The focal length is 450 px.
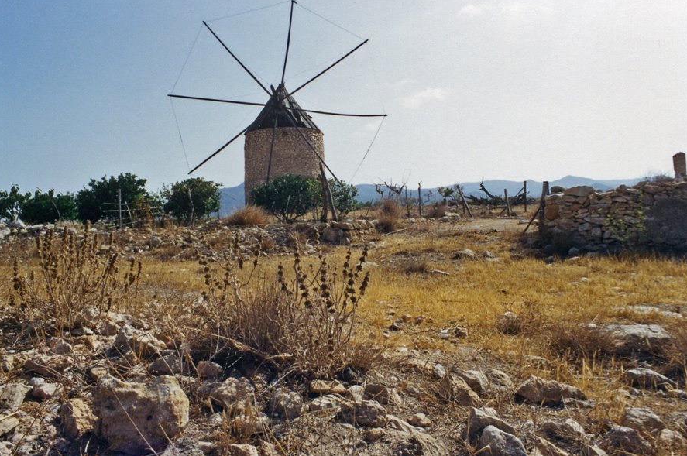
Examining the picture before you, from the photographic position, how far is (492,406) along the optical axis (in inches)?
97.9

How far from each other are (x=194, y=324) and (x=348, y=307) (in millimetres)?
2406

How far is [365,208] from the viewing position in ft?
68.8

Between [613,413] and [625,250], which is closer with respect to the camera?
[613,413]

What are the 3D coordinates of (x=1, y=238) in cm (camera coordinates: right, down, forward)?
(-853, 25, 1115)

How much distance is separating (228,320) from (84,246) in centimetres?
141

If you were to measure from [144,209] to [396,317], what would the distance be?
10949 mm

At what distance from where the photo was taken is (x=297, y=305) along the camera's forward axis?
289cm

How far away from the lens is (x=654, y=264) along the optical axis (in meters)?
7.37

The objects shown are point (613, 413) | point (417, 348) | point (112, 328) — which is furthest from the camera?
point (417, 348)

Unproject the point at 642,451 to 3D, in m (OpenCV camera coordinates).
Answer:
(1.37, 1.02, 2.04)

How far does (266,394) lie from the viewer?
232 cm

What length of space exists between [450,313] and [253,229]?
8.13m

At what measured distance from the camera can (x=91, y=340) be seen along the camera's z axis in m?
2.70

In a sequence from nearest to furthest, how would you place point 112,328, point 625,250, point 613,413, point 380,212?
1. point 613,413
2. point 112,328
3. point 625,250
4. point 380,212

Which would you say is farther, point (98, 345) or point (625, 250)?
point (625, 250)

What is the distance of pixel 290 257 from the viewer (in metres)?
10.1

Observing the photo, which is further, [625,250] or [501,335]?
[625,250]

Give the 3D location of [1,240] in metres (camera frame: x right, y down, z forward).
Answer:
(-8.31, 0.30, 10.87)

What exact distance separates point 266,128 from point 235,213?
1117cm

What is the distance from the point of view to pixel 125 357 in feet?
8.10

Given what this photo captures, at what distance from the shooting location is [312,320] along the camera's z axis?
2.87 metres

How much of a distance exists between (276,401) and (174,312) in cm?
132
